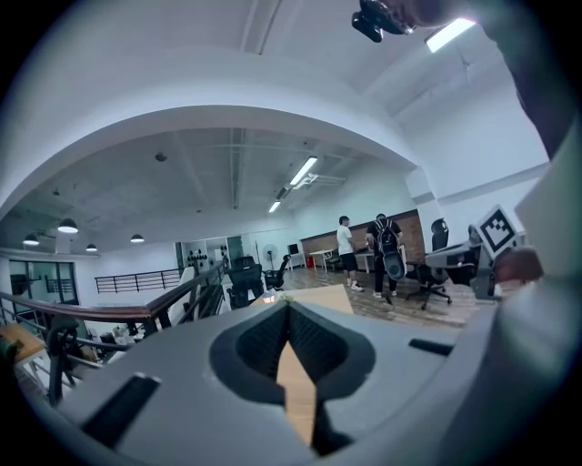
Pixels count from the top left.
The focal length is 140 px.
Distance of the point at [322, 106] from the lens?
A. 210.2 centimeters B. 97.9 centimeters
B

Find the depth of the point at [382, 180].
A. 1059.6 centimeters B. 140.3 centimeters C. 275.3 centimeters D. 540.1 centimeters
C

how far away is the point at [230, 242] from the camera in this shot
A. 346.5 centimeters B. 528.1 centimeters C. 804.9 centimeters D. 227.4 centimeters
B

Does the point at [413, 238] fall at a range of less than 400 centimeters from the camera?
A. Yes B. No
A

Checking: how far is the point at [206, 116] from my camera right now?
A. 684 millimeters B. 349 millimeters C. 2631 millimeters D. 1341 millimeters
A

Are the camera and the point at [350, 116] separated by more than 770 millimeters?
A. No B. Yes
B

